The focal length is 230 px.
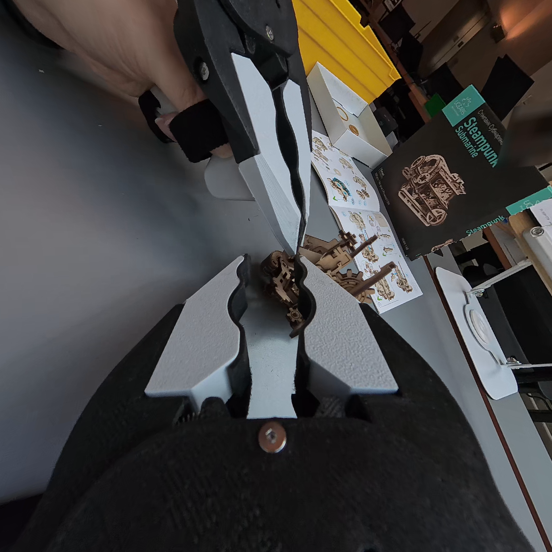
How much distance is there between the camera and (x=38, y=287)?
0.379ft

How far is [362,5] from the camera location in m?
2.951

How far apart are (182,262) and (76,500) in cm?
13.3

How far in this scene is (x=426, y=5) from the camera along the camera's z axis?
449.2 cm

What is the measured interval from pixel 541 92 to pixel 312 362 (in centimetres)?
577.7

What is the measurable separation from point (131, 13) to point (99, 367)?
0.560 ft

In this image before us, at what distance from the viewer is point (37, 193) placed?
0.131 m

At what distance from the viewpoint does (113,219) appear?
148 millimetres

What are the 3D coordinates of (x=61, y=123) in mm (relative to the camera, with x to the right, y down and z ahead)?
(-143, -101, 154)

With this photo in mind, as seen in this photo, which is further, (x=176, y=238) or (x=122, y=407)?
(x=176, y=238)

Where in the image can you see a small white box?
(349,119)

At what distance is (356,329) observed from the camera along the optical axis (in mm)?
82

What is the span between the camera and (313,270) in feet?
0.379

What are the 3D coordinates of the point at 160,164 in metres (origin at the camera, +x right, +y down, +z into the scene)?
(-0.093, -0.090, 0.186)

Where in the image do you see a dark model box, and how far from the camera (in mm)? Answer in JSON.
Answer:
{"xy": [454, 185], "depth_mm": 336}

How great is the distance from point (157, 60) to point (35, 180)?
0.097m

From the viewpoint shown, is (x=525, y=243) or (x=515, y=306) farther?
(x=515, y=306)

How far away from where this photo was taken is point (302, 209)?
14.7 cm

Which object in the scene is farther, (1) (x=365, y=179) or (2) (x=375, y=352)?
(1) (x=365, y=179)
